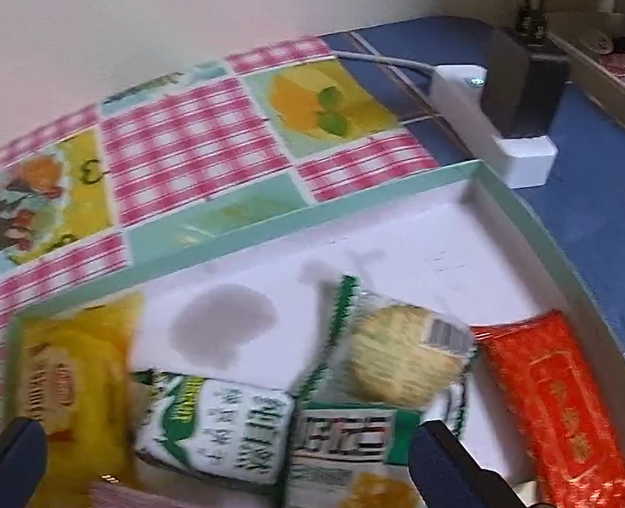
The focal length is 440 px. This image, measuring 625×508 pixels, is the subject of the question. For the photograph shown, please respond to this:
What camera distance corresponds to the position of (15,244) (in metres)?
0.267

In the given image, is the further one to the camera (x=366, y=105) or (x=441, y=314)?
(x=366, y=105)

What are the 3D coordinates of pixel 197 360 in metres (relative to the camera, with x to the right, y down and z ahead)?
(-0.057, 0.054, 0.210)

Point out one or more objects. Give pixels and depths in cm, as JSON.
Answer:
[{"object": "mint-rimmed tray", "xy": [358, 205], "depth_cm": 24.3}, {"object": "round cracker pack", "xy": [402, 353], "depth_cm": 18.6}]

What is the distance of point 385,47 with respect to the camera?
40.2 cm

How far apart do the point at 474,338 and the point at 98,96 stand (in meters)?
0.368

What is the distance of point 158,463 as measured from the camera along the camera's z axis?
0.157 m

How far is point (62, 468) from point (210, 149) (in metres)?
0.241

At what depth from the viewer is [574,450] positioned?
16.0 centimetres

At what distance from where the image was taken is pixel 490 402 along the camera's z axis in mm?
190

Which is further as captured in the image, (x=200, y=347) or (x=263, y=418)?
(x=200, y=347)

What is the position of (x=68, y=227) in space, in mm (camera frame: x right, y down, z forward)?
(-171, -21, 274)

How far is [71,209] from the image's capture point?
28.3 centimetres

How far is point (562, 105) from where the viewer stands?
0.343 metres

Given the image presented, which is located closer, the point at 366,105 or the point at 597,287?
the point at 597,287

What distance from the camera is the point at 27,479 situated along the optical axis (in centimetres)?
7.5

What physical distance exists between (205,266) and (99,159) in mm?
156

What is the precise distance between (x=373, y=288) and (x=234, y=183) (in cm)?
12.3
